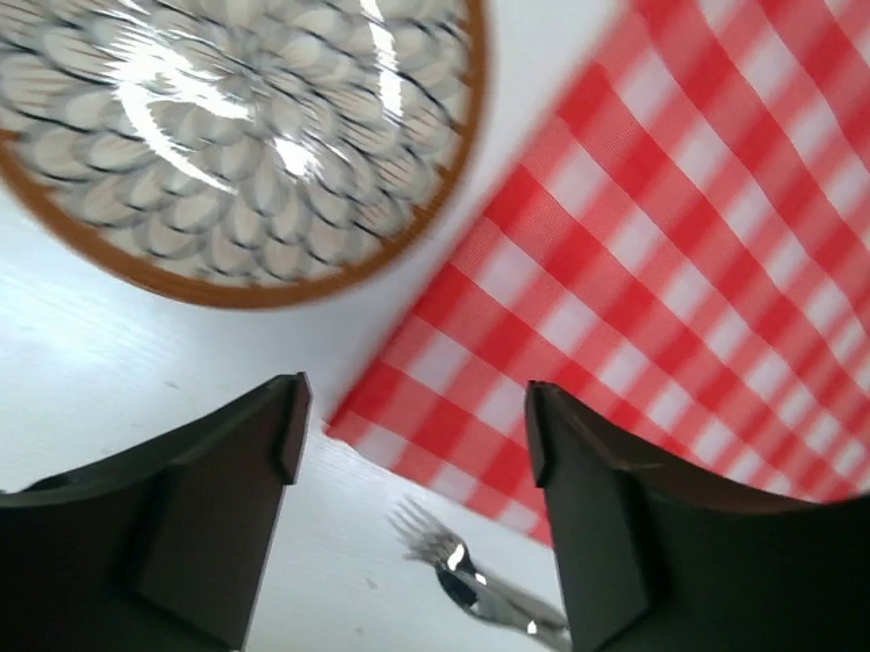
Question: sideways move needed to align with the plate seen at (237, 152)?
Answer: 88 mm to the left

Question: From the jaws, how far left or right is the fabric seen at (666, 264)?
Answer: 151 mm to the right

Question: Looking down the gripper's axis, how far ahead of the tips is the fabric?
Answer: 166 mm

